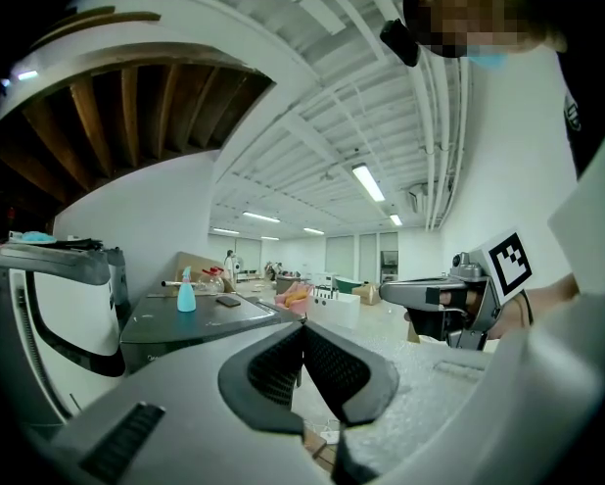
Operator: Tell which is farther away: pixel 253,189 or pixel 326,142.
A. pixel 253,189 B. pixel 326,142
Robot: A
Operator: From where this photo was taken, how far away is pixel 360,315?
A. 2.29 m B. 3.71 m C. 1.41 m
Robot: B
Operator: Does the camera see pixel 302,306 at a greater distance than pixel 345,224?
A. No B. Yes
Robot: A
